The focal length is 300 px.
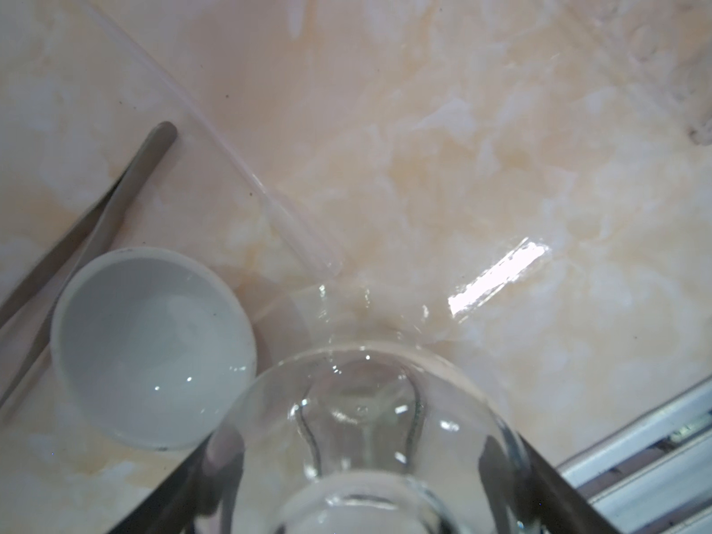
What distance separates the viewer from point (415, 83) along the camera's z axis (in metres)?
0.106

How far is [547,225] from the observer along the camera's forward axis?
0.110m

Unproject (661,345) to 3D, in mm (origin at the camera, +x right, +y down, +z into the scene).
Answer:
(119, 28, 114)

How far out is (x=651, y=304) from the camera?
0.112 meters

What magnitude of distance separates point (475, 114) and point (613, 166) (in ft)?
0.176

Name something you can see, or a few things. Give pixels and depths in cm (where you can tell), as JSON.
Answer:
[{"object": "flask", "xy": [361, 439]}, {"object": "tabletop", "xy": [453, 161], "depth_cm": 10.9}]

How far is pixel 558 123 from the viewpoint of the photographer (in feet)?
0.346

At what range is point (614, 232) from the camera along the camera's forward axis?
0.110m

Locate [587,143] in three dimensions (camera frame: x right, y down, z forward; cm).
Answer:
(8.3, -4.2, 10.6)

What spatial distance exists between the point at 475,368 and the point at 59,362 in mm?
147

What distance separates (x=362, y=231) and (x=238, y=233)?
0.047 m

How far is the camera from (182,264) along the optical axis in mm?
96

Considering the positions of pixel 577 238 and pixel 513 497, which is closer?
pixel 513 497

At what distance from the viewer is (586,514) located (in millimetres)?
59

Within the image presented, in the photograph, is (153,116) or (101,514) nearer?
(153,116)

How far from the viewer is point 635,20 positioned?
10.0cm

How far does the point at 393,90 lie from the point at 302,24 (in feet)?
0.125
